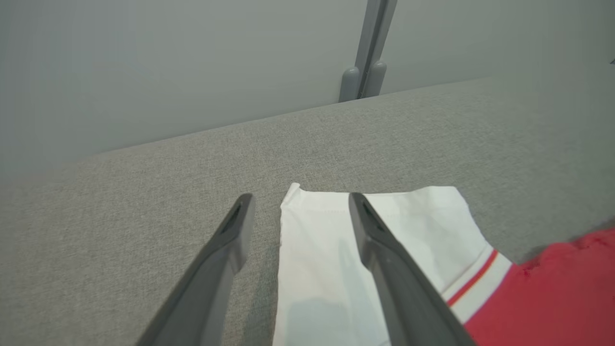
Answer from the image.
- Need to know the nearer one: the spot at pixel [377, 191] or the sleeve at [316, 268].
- Closer: the sleeve at [316, 268]
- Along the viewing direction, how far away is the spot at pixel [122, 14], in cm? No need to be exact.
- About 33 cm.
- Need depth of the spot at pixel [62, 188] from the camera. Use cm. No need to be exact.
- I'd say 20 cm.
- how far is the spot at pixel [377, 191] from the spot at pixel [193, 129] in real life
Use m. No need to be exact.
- It's about 0.46 m.
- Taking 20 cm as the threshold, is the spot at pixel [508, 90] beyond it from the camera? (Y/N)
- Y
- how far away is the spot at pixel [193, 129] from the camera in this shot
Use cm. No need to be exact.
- 52 cm.
